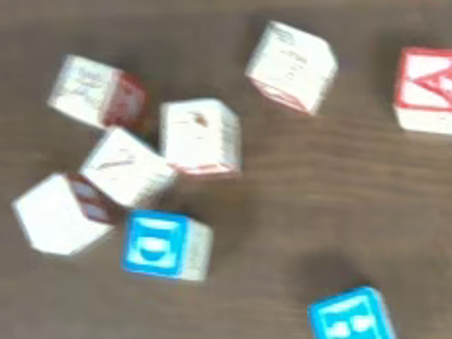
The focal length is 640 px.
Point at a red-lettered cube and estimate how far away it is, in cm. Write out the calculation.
Position in the image: (292, 69)
Edges: (256, 49), (330, 85)
Apparent size = sqrt((330 - 256)^2 + (85 - 49)^2) = 82 px
Real size: about 4.1 cm
Depth = focal length * real size / apparent size = 640 * 4.1 / 82 = 32.0 cm
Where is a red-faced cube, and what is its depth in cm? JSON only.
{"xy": [435, 71], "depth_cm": 28.6}
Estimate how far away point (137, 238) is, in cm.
30.7
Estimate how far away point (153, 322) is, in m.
0.332
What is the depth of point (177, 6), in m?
0.358
